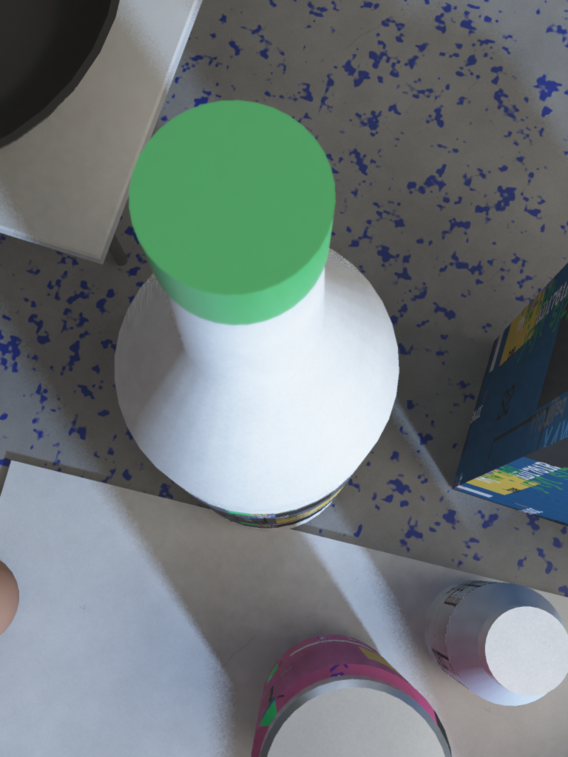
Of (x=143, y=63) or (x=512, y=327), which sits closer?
(x=143, y=63)

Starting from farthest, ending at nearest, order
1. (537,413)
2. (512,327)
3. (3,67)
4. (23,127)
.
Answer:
(512,327), (3,67), (23,127), (537,413)

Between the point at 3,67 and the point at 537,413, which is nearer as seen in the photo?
the point at 537,413

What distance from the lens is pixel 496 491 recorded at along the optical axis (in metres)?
0.389

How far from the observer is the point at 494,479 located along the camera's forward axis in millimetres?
361

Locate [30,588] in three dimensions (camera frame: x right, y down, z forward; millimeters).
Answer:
(-114, 94, 417)

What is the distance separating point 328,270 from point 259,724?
0.491 feet

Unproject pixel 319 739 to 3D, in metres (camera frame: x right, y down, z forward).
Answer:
(0.010, 0.103, 0.264)

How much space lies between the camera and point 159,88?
36.4 cm

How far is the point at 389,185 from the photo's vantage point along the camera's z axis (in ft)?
1.501

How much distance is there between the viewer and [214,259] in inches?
5.20

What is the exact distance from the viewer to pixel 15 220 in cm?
35.3

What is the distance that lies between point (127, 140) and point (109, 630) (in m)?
0.213

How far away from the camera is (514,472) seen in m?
0.332

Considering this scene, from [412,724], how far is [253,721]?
0.158 m

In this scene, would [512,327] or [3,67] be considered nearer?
[3,67]

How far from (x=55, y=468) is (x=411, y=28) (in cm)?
28.3

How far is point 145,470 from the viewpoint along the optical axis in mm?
430

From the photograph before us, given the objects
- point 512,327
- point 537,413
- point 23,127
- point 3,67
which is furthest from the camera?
point 512,327

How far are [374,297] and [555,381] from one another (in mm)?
78

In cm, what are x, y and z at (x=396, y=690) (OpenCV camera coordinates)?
(3.3, 9.0, 26.8)

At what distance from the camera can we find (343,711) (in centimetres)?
26.6

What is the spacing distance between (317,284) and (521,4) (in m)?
0.383
